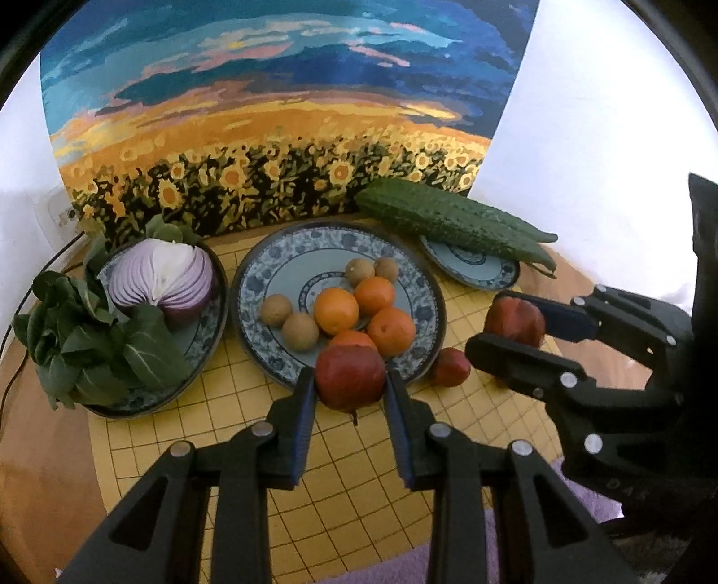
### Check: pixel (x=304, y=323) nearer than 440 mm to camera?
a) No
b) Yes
b

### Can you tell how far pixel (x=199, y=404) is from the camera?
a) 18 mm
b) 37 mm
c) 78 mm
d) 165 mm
d

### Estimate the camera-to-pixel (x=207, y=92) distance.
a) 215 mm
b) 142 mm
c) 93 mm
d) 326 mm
b

